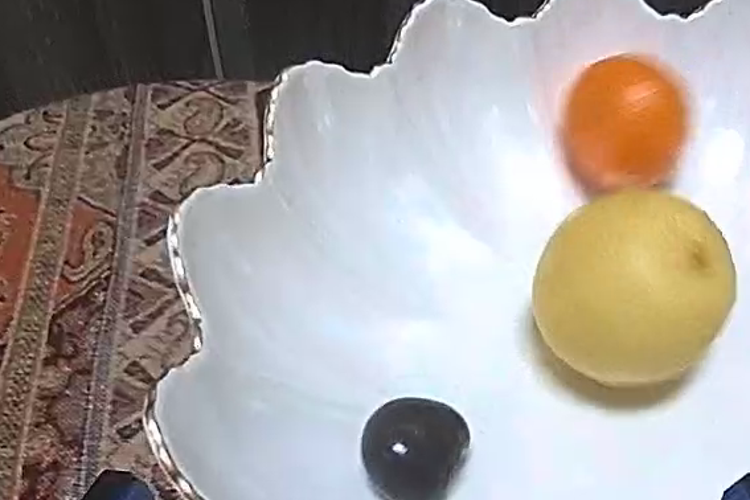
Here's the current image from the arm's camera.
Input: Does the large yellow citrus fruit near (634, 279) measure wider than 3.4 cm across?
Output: yes
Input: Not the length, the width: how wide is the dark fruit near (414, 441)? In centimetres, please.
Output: about 2.7 cm
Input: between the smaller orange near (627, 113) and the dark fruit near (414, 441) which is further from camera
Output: the smaller orange
